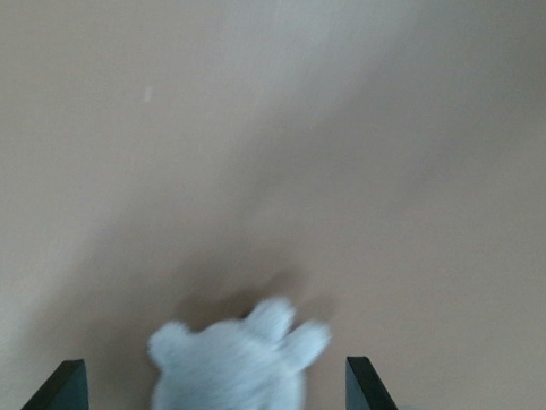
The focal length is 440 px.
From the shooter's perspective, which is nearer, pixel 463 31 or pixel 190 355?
pixel 190 355

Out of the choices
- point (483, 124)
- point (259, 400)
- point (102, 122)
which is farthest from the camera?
point (483, 124)

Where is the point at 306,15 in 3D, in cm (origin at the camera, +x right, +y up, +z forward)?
(2.0, 11.5, 26.6)

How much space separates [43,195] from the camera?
0.26 m

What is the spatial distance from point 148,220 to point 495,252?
0.737ft

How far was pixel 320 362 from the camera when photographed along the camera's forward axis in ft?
0.95

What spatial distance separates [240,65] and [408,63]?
103 millimetres

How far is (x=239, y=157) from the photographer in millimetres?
272

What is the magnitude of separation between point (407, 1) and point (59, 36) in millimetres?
211

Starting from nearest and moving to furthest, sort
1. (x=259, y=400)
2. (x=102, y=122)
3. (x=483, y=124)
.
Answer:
1. (x=259, y=400)
2. (x=102, y=122)
3. (x=483, y=124)

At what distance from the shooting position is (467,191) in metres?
0.29

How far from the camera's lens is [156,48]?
26.0cm

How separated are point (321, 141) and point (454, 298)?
136mm

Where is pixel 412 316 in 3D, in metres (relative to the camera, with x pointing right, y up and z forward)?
(0.092, -0.073, 0.294)

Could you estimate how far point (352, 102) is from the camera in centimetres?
27.4

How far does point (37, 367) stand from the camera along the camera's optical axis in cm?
27.4

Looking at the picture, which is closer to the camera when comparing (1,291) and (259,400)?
(259,400)

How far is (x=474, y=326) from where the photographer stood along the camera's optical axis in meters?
0.30

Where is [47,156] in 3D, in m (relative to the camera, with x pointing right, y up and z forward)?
(-0.140, 0.030, 0.262)

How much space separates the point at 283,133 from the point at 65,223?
0.15 m

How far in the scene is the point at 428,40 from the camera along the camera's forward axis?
0.899 feet

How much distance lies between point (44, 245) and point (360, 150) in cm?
20.8
